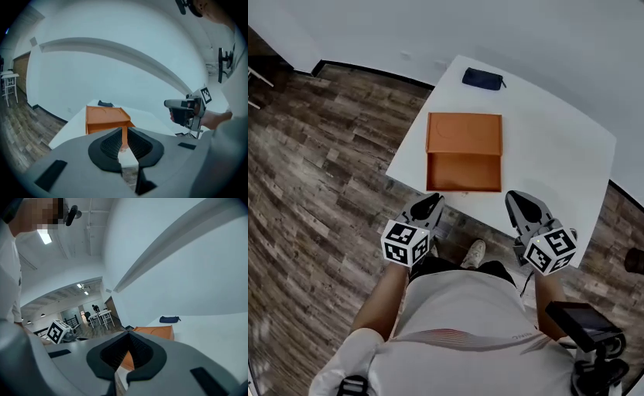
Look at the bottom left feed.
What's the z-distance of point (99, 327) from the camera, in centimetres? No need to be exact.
357

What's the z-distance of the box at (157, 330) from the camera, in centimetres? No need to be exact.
31

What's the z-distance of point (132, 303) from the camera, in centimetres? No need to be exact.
163

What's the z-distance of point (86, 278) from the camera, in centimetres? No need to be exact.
217

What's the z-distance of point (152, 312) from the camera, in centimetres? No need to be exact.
105

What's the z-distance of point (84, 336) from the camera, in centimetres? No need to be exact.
269

